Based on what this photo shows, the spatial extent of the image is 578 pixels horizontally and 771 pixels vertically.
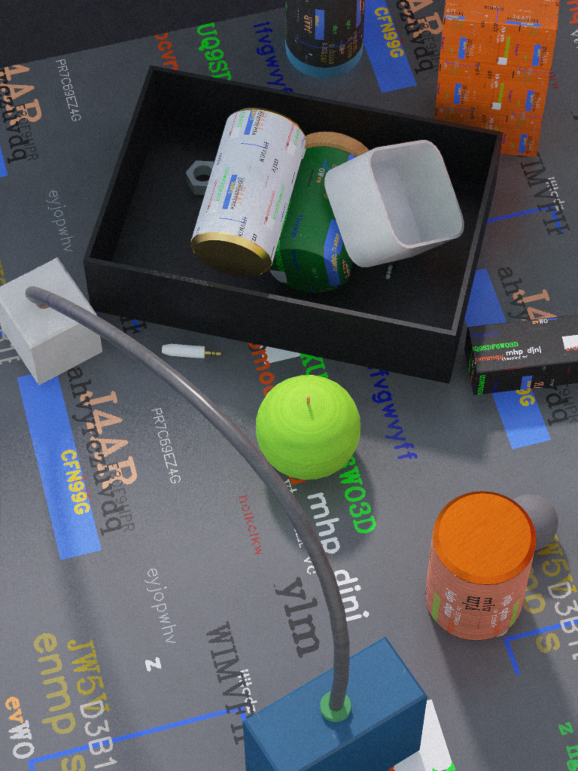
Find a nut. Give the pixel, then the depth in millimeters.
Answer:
(196,172), 1788 millimeters

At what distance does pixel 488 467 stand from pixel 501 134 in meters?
0.278

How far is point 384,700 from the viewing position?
1.445 metres

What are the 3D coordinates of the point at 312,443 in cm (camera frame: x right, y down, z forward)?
(1.8, 4.4, 159.6)

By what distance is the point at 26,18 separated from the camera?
6.770ft

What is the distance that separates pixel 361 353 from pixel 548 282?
0.176 m

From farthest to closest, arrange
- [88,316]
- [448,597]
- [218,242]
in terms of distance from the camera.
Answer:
[218,242] > [448,597] > [88,316]

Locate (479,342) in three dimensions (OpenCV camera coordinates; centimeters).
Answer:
(15.1, -3.4, 167.3)

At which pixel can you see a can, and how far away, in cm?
(248, 192), 164.6 cm

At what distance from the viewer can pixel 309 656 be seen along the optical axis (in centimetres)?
158.1

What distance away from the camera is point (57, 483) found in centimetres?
165.3

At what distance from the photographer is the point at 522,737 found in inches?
60.96

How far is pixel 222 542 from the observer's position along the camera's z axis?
5.340ft

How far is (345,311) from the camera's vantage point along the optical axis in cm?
164.3

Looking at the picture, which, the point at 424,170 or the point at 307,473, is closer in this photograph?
the point at 307,473

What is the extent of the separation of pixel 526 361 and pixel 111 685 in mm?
412

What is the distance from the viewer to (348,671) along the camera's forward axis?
55.08 inches

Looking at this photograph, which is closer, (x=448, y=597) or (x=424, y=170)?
(x=448, y=597)

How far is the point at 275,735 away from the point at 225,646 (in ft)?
0.531
